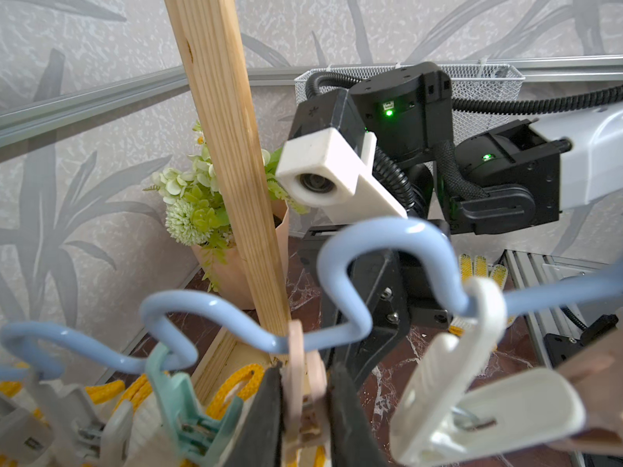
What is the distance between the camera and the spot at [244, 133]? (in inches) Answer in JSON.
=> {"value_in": 8.6}
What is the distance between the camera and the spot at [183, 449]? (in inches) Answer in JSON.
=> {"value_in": 4.0}
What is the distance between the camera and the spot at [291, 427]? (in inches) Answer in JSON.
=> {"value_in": 3.0}
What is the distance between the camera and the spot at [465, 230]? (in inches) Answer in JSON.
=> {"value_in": 8.3}
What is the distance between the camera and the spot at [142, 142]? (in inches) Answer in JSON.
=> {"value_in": 20.0}
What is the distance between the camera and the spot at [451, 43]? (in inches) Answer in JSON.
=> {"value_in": 17.9}
